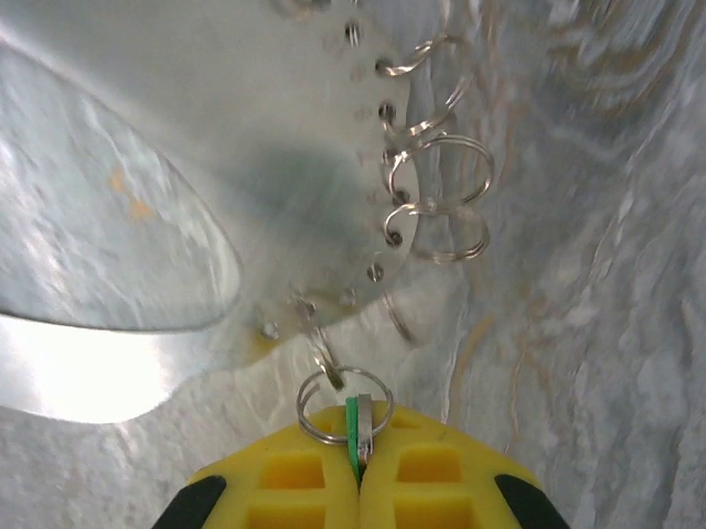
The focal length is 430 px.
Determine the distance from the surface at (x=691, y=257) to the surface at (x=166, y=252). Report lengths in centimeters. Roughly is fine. roughly 14 centimeters
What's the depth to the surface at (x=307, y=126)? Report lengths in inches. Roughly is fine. roughly 4 inches
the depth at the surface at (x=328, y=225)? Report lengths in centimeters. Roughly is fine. roughly 10 centimeters
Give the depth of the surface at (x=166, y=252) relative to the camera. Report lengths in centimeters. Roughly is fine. roughly 10 centimeters
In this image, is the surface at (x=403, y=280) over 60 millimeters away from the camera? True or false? true
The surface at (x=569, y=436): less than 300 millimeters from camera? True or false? true
